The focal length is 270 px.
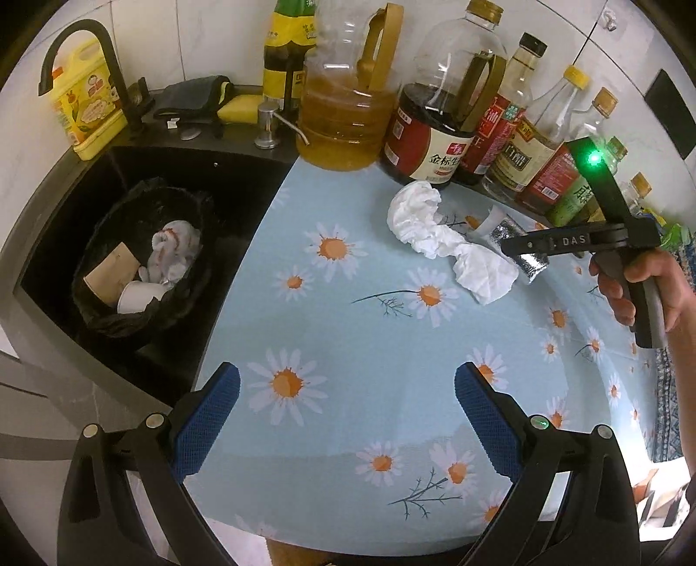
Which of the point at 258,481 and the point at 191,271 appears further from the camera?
the point at 191,271

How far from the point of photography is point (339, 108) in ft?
0.76

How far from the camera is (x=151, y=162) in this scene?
0.32 m

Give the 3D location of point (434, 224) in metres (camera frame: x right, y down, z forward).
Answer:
(0.081, -0.063, 0.242)

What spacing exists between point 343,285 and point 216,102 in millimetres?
362

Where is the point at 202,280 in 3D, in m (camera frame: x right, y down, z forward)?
(-0.187, -0.012, 0.305)

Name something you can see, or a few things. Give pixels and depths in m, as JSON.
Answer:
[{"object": "daisy tablecloth", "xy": [348, 331], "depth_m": 0.230}]

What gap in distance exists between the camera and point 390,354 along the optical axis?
0.744 ft

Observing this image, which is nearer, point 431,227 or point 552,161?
point 431,227

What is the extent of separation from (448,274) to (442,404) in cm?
13.4

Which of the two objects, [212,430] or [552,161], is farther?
[552,161]

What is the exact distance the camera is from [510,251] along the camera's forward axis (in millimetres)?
247

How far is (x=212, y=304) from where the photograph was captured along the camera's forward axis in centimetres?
40.0

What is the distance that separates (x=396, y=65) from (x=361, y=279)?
0.780 feet

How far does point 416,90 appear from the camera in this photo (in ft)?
0.74

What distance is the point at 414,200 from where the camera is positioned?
255 mm

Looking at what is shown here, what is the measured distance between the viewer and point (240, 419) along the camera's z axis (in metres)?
0.18

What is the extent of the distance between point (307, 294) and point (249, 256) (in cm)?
6.8
